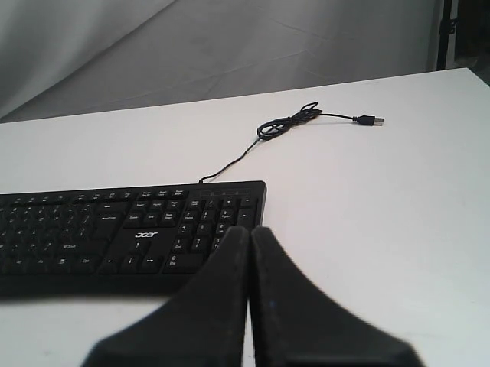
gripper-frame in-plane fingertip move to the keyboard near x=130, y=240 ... left 0.111 m; down 0.124 m
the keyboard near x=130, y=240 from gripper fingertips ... 0.280 m
